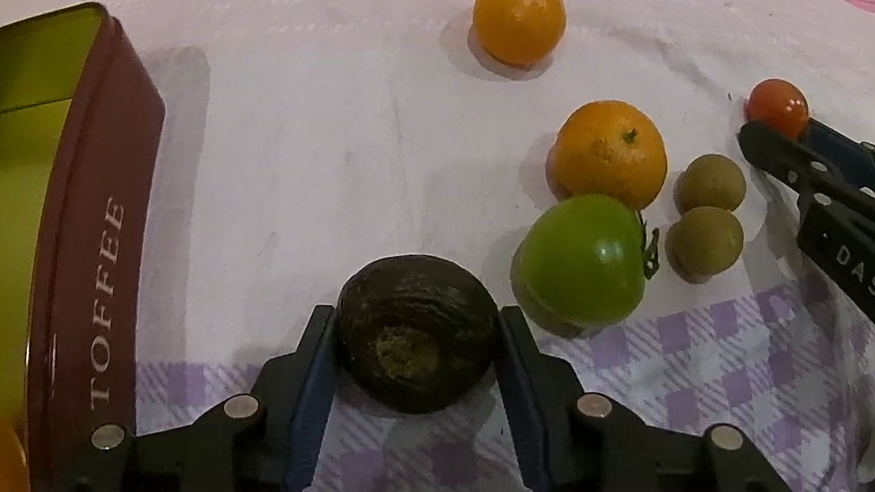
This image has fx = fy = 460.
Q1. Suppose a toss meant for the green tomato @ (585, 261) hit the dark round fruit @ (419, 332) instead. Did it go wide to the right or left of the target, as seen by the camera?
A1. left

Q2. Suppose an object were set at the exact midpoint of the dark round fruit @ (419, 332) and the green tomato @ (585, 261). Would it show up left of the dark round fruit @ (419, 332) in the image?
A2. no

